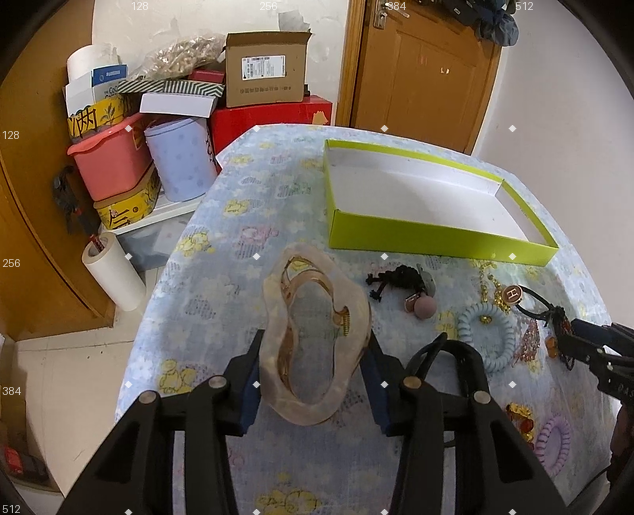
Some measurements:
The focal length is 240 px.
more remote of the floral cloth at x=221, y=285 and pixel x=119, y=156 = Pixel x=119, y=156
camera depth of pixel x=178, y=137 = 50.7 centimetres
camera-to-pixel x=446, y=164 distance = 26.9 centimetres
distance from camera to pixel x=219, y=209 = 20.6 centimetres
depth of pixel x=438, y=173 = 27.7 centimetres
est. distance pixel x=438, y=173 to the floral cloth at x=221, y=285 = 29.6 centimetres
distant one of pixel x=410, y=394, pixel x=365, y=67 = Pixel x=365, y=67
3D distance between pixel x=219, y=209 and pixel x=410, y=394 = 20.6 centimetres
